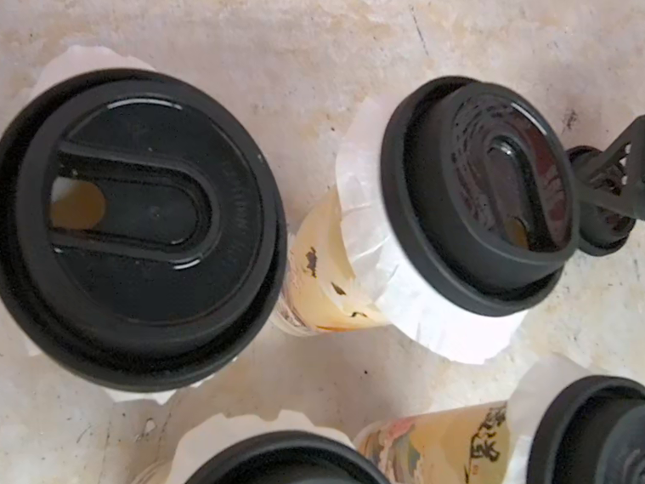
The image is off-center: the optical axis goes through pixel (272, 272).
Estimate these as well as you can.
With axes x right, y down, z forward, give the vector in mm that goes from the camera to the black lid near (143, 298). Answer: [-38, 6, 153]
Could you estimate the x, y, z coordinates of the cup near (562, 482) relative to the camera? I'd like them in mm, and the axes are x right, y down, z forward. Answer: [100, 70, 206]
